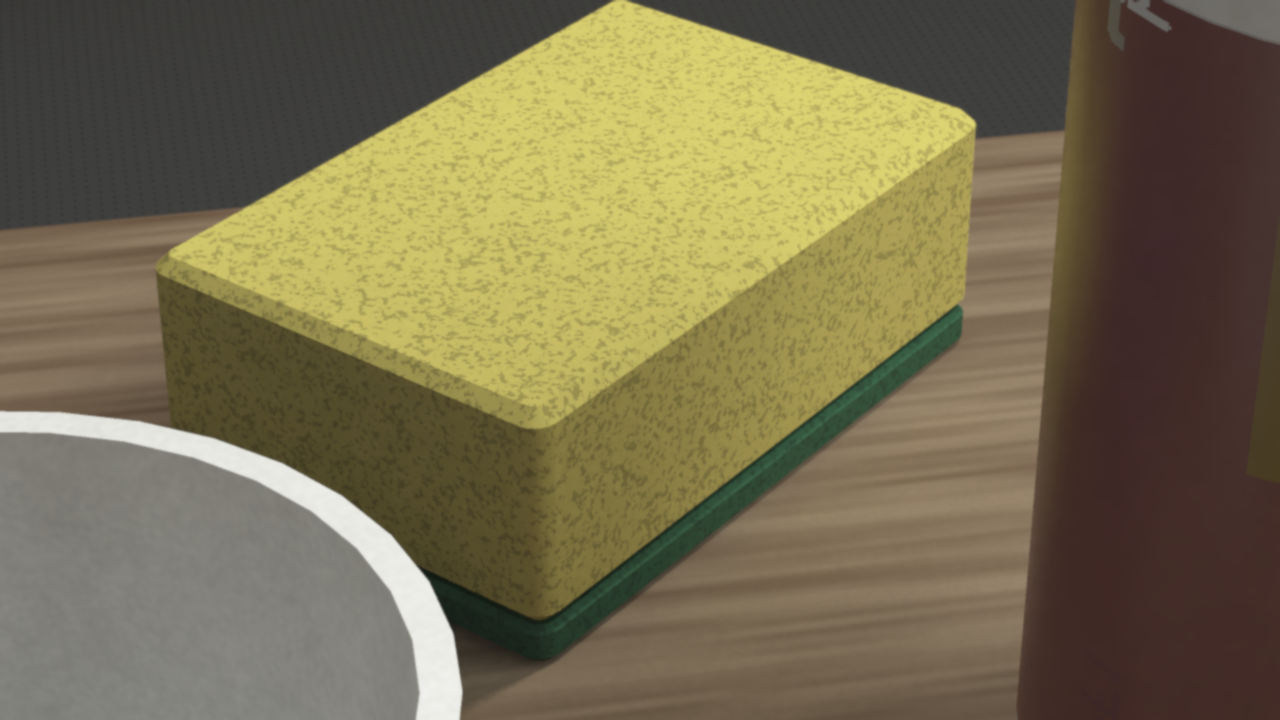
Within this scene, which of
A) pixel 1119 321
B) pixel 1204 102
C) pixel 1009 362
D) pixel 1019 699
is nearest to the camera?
pixel 1204 102

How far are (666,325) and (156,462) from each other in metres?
0.163

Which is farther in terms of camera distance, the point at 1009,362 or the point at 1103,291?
the point at 1009,362

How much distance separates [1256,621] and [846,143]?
14.1 cm

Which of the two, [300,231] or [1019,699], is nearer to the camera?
[1019,699]

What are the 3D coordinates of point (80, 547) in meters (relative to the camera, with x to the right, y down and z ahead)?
(-0.046, 0.015, 0.248)

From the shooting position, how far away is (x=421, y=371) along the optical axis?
15.33 inches

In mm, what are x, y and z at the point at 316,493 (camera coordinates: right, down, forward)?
(-25, 10, 236)

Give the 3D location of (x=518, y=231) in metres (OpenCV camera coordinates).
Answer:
(-0.017, -0.018, 0.419)

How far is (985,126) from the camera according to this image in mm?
2027

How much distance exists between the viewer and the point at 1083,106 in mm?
315

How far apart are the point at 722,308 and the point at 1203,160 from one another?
118 mm

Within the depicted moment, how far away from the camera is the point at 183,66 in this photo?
210.4cm

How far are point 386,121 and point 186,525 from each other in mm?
1803

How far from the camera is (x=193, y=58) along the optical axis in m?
2.115

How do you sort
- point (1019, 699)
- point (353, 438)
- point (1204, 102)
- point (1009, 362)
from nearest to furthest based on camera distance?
1. point (1204, 102)
2. point (1019, 699)
3. point (353, 438)
4. point (1009, 362)

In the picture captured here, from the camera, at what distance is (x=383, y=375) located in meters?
0.393

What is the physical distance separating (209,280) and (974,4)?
1.824m

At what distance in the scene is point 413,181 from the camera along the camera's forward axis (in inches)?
16.98

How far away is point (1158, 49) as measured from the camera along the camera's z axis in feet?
0.974

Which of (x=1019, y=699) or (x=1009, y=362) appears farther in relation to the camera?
(x=1009, y=362)

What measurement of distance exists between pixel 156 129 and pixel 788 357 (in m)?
1.642

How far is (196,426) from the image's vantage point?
423 millimetres
